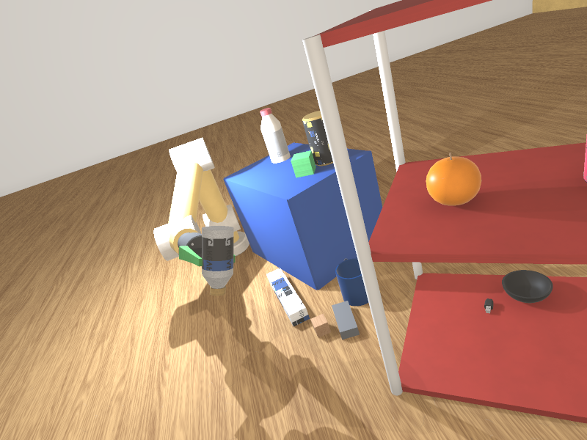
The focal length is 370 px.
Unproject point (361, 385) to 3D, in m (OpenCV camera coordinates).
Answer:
(0.121, 0.295, 0.662)

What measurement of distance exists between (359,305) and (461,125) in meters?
1.148

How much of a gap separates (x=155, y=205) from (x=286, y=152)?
106.0 centimetres

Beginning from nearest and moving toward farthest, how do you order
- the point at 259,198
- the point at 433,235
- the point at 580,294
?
the point at 433,235, the point at 580,294, the point at 259,198

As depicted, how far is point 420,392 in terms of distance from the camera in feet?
2.015

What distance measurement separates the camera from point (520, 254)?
419mm

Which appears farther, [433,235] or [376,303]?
[376,303]

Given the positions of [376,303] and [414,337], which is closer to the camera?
[376,303]

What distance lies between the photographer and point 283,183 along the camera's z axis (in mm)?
900

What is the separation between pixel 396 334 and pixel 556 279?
0.329 meters

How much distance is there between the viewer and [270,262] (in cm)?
109.7

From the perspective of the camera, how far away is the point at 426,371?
2.084 ft

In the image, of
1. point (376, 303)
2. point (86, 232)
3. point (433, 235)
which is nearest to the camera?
point (433, 235)

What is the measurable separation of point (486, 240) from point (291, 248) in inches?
20.73

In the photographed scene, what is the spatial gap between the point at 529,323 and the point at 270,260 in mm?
652

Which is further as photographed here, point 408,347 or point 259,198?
point 259,198

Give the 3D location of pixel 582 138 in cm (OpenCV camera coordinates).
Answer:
(93.6, -26.3, 120.7)

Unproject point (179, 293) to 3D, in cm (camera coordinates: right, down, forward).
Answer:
(-33.5, 21.7, 109.3)

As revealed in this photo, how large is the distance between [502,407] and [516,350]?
4.17 inches

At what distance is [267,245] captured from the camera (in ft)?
3.432

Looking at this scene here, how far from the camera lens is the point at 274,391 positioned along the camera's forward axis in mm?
703

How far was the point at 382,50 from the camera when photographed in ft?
2.065

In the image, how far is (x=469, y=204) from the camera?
53.6 centimetres
